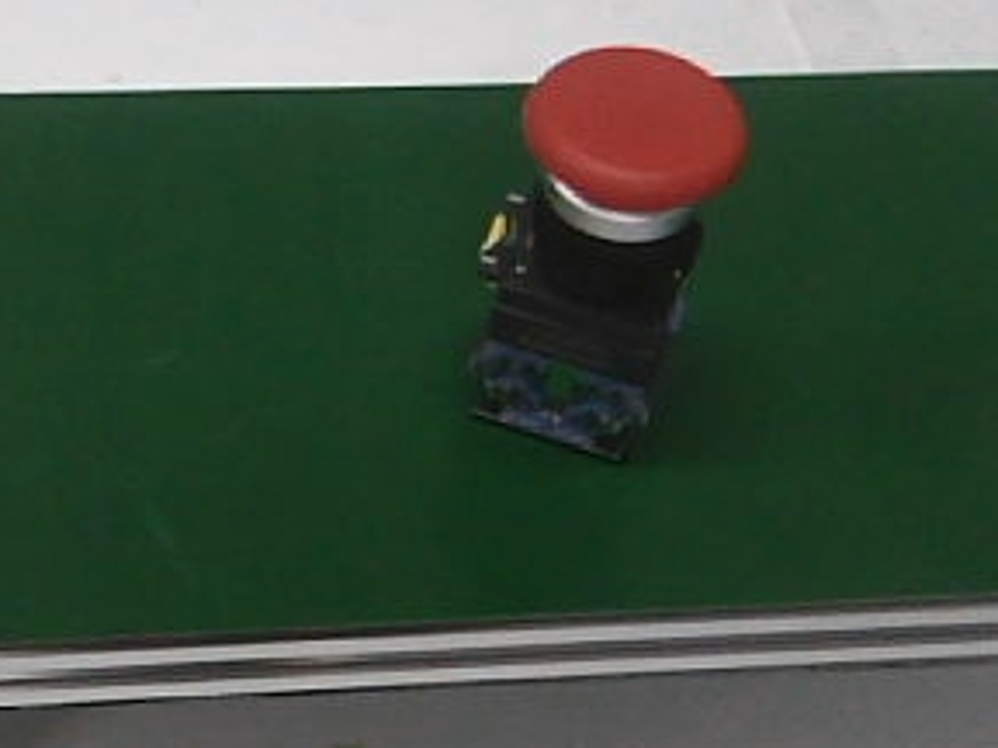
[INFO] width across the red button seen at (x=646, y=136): 3.9 cm
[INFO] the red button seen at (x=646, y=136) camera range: 29.5 cm
